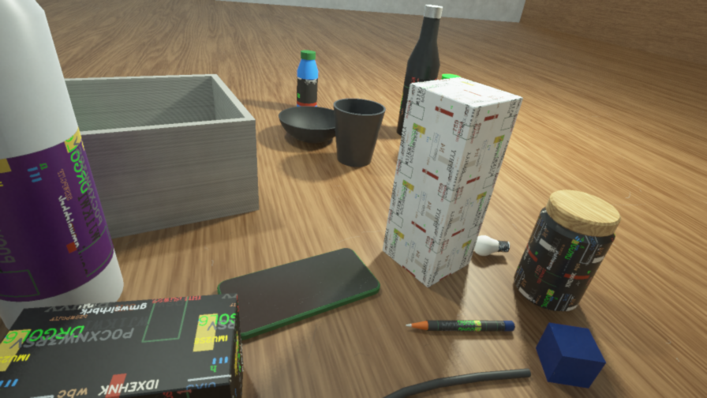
For this image, determine the depth of the jar at (566,249). Give it in mm. Roughly is fine.
343 millimeters.
Range to the phone at (299,290)? Give it in mm. Roughly is fine.
364 millimeters.
The spot at (44,201): less than 400 millimeters from camera? Reply YES or NO.
YES.
Relative to the camera, is the spot at (73,37) farther off than the bulb at (490,245)? Reply YES or NO.
YES.
Which is nearer to us in this shot, the spot at (626,298) or the spot at (589,223)?
The spot at (589,223).
Looking at this photo, what's the depth of the block at (570,355)? Give it in mm. Roughly is fine.
297 millimeters.
The spot at (410,246) farther than the spot at (600,245) by? Give it in mm. Roughly is fine.
65 millimeters.
